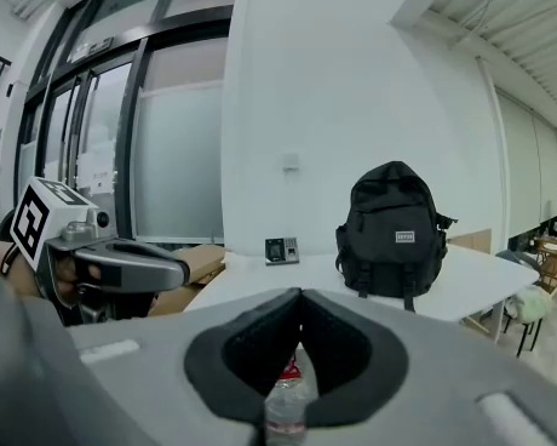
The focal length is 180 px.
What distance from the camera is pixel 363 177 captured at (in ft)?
1.75

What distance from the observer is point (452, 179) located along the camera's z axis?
0.95 metres

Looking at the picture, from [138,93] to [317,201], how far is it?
5.688ft

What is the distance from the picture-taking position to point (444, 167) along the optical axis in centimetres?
93.5

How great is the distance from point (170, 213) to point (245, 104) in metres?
0.99

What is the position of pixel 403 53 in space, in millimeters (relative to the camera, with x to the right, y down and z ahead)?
(890, -1203, 804)

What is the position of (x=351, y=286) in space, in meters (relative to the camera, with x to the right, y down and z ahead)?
(0.226, 0.205, 0.541)

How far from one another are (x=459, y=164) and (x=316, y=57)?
4.167 feet

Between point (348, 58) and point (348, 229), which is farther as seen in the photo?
point (348, 58)

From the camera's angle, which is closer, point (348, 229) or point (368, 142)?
point (348, 229)

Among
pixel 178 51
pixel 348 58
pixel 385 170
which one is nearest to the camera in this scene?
pixel 385 170

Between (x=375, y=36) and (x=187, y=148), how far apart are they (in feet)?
5.37

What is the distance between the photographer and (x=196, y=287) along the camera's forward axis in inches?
26.59

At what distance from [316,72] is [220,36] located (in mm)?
1084

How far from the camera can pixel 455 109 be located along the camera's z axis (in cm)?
86.3

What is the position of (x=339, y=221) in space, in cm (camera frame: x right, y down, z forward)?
(33.9, -0.6, 98.1)

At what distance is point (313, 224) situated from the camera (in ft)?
3.24

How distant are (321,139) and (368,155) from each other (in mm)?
294

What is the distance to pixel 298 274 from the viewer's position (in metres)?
0.73

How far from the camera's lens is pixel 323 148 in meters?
0.93

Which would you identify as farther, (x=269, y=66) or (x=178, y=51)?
(x=178, y=51)

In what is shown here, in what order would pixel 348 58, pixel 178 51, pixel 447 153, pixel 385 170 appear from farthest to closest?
pixel 178 51, pixel 447 153, pixel 348 58, pixel 385 170

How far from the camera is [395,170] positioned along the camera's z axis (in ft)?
1.63
